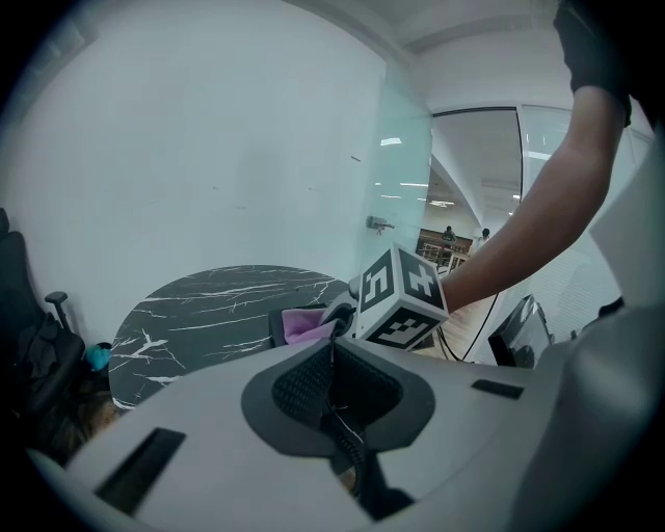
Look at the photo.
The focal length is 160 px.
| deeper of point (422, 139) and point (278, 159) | Point (422, 139) |
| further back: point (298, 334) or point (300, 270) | Point (300, 270) |
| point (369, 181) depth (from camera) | 1.018 meters |
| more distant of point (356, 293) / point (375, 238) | Point (375, 238) |
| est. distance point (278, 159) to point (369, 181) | 0.630 meters |
